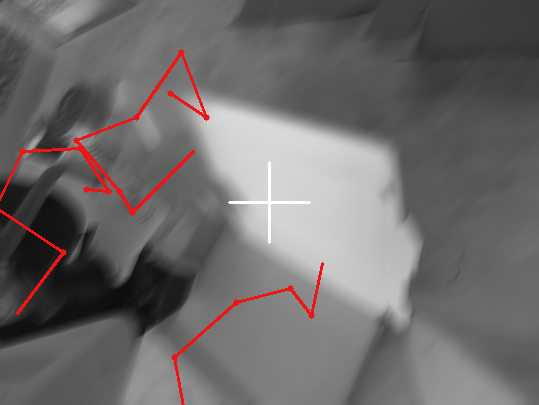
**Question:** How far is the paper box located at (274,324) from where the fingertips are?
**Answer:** 223 mm.

